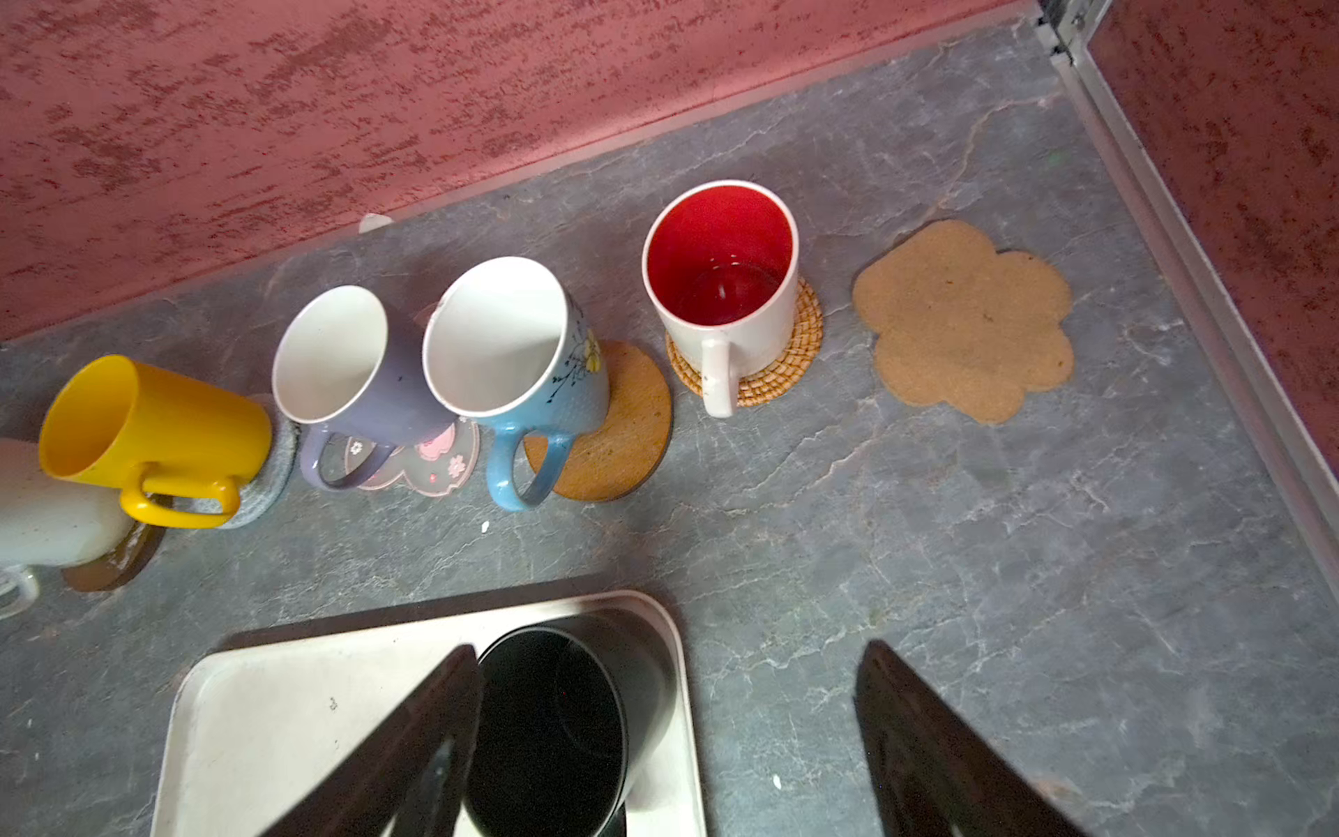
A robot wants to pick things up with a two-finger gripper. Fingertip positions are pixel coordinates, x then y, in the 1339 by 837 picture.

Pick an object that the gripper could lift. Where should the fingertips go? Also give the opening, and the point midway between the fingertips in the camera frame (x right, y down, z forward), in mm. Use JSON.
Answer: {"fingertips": [[468, 425], [600, 324]], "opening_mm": 90, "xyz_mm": [-70, -18, 259]}

